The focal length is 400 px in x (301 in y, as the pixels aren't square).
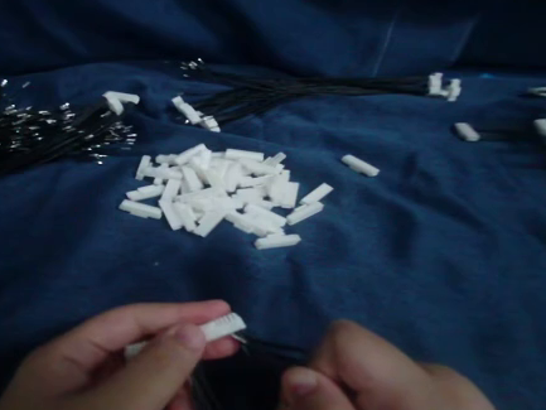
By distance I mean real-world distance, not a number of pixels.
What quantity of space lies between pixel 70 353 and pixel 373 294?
0.586 ft

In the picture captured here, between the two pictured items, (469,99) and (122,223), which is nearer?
(122,223)

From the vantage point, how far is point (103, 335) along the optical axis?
16.1 cm

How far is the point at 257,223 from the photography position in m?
0.282

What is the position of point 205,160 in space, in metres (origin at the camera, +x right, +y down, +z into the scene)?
(-0.051, -0.046, 0.303)

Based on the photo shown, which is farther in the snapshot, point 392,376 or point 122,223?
point 122,223

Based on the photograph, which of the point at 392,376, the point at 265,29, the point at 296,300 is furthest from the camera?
the point at 265,29

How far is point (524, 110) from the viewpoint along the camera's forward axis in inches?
18.54

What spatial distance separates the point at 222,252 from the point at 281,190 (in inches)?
3.26

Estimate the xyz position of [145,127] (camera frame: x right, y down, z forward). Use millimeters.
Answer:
(-110, -90, 329)

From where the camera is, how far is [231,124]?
0.367 metres

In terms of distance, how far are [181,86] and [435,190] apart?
254 millimetres

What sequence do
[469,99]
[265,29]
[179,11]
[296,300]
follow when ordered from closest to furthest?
[296,300] < [179,11] < [265,29] < [469,99]

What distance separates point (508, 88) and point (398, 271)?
0.346 metres

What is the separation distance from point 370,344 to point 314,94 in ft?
1.070

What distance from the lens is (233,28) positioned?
14.29 inches

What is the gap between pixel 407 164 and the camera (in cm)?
36.4

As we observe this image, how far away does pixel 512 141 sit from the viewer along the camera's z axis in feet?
1.403

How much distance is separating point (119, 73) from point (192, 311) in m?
0.330

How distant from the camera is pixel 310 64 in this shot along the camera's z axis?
0.414 meters

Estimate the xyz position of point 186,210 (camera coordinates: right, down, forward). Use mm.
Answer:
(-60, 5, 276)

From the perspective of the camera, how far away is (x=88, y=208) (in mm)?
264
